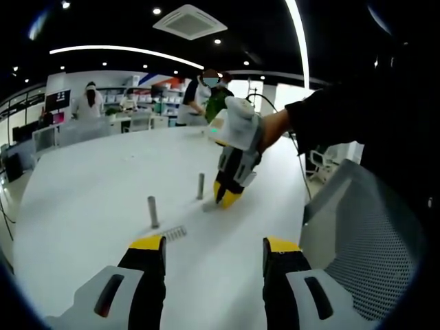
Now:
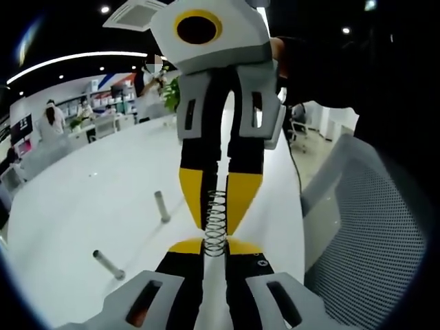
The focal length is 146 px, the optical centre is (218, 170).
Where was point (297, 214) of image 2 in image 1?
[299, 217]
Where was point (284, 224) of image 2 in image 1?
[288, 220]
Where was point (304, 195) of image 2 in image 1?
[309, 206]
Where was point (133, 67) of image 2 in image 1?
[175, 72]
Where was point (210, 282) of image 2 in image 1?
[227, 242]
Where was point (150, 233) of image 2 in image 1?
[186, 204]
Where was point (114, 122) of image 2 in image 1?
[150, 119]
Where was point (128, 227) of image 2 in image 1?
[168, 197]
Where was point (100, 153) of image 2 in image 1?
[140, 143]
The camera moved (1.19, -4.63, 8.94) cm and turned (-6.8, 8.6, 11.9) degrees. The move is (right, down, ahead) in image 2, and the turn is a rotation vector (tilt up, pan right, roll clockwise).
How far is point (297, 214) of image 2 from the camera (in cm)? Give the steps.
In image 1: (299, 217)
Lens distortion: too large to triangulate
Depth ≈ 23.0 cm
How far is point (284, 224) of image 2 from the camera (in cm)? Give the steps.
In image 1: (288, 220)
Lens distortion: too large to triangulate
Depth ≈ 21.4 cm
